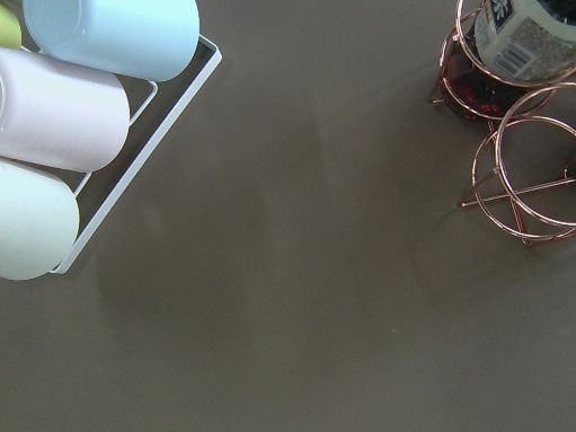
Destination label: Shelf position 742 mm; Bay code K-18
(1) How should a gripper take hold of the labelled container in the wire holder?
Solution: Gently, avoiding the surrounding wire.
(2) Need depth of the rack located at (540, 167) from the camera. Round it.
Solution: 0.41 metres
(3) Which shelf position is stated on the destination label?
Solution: 742 mm
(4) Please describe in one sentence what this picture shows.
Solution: A plain dark grey-brown surface is seen with pastel-coloured, cup-like items on a white rack at the upper left and a copper-coloured wire holder containing a labelled bottle or jar at the upper right.
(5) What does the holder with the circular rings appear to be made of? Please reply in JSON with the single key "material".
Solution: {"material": "copper-coloured metal wire"}
